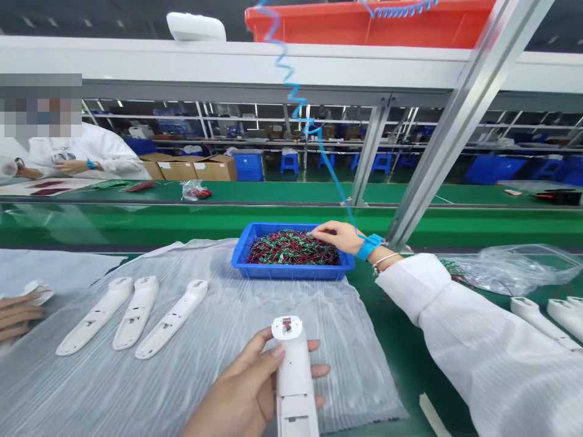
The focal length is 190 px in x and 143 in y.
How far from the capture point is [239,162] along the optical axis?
3.317 metres

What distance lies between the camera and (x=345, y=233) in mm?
335

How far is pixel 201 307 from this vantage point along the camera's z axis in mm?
354

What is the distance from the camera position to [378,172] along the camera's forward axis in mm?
5154

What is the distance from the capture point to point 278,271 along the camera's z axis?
0.395 meters

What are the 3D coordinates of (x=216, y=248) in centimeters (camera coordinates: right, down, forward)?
(-19.6, 10.2, 50.0)

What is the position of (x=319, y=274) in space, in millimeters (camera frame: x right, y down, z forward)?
(59, 158, 402)

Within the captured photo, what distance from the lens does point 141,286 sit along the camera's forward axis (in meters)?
0.385

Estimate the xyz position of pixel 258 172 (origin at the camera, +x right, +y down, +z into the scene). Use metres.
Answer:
(-0.613, -1.146, 3.518)

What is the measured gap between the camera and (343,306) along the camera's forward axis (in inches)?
13.71

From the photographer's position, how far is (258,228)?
20.23 inches

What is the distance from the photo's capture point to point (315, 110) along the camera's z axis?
3726mm

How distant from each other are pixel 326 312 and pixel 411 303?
15.3 cm
